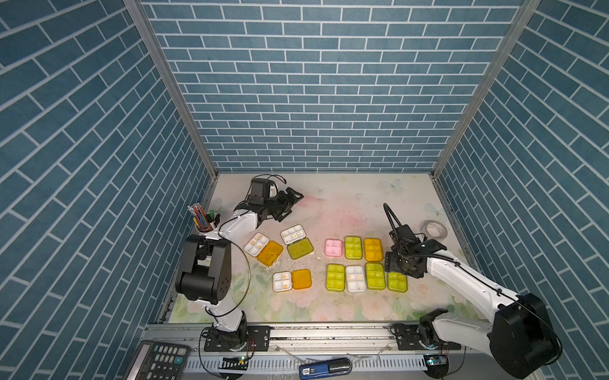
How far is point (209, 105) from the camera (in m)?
0.98
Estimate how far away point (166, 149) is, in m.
0.88
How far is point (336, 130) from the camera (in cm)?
107.0
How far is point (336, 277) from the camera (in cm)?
87.2
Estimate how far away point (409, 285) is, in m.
0.86
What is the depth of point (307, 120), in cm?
103.2
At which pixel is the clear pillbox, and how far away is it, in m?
(355, 275), 0.880 m
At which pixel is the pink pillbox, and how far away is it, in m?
(332, 248), 0.949 m
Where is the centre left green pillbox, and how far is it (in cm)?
(298, 245), 97.2 cm
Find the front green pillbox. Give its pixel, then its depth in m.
(335, 272), 0.882 m
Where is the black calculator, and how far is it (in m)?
(149, 354), 0.702 m
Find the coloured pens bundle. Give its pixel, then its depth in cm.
(205, 221), 89.5 cm
